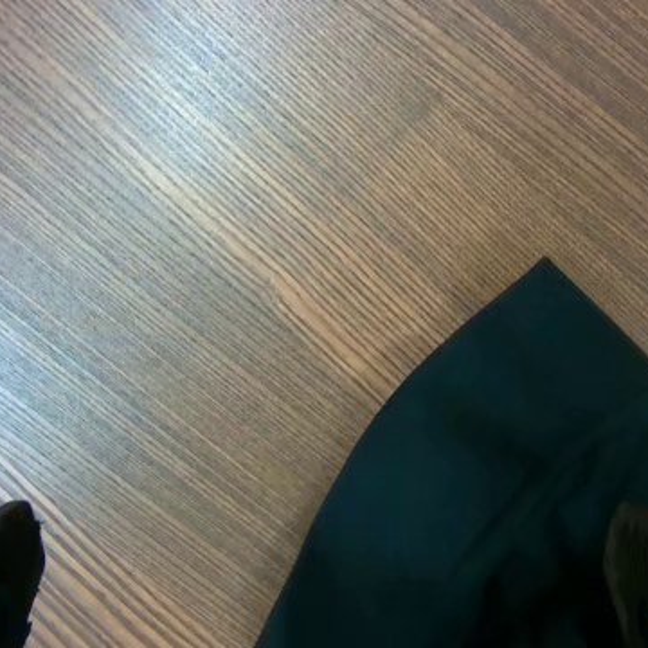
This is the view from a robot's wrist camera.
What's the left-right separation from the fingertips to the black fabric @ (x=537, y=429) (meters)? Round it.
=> 0.08 meters to the right.
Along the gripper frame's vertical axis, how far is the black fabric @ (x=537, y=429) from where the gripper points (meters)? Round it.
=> 0.06 meters down.
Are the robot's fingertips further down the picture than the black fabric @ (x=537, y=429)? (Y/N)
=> Y.
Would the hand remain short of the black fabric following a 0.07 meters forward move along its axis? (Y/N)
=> Y.
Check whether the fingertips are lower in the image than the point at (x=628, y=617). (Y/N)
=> N.
